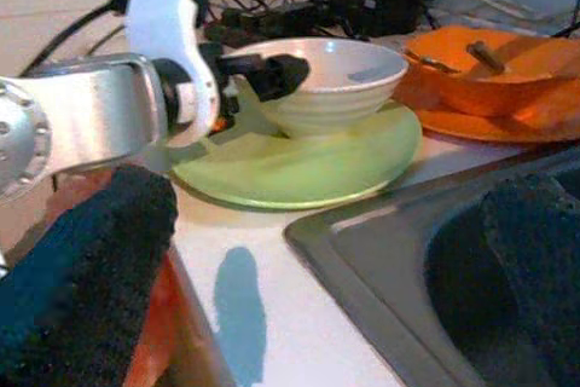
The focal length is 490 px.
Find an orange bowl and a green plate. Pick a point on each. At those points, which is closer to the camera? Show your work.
Orange bowl: pixel (539, 63), depth: about 51.1 cm
Green plate: pixel (247, 166), depth: about 39.4 cm
Compare the depths: 39.4 < 51.1
Closer to the camera: green plate
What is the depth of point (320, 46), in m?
0.481
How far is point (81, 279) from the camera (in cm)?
6.7
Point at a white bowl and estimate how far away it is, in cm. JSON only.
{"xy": [341, 90], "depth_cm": 36.6}
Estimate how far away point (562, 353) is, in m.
0.078
